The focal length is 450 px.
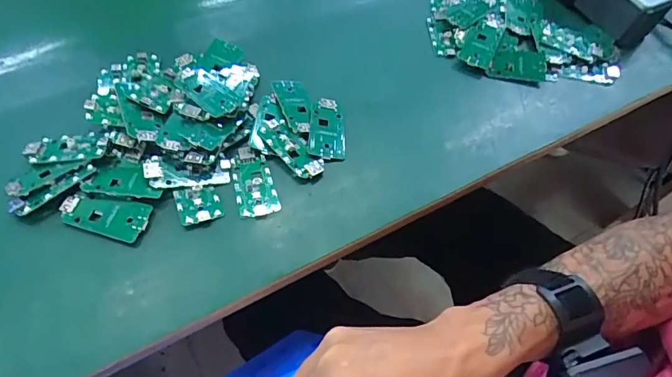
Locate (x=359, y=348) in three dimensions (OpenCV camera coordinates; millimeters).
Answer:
(14, 96, 270)

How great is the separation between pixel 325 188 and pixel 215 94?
0.397 ft

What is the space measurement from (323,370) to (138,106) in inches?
10.11

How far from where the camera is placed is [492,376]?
0.881ft

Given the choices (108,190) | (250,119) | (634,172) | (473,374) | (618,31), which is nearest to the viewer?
(473,374)

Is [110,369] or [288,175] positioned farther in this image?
[288,175]

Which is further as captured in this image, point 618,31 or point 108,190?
point 618,31

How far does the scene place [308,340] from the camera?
1.339 feet

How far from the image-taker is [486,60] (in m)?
0.454

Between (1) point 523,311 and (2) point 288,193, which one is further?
(2) point 288,193

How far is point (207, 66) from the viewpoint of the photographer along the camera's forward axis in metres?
0.410

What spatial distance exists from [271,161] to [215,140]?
0.048 meters

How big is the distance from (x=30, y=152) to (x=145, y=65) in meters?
0.123

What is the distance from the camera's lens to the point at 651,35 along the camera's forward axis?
514mm

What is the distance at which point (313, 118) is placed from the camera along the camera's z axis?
0.398 metres

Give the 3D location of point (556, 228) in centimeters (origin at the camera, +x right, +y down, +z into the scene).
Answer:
(60.2, 10.8, 123.0)

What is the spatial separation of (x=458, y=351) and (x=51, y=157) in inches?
13.02

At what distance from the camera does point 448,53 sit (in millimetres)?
470

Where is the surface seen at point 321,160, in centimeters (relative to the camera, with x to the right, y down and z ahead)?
(-1.2, -2.4, 37.9)

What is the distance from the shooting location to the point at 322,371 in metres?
0.262

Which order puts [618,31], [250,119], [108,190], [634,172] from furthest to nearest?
[634,172]
[618,31]
[250,119]
[108,190]

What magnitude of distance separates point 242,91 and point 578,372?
1.064ft

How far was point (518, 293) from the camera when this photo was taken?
30.3cm
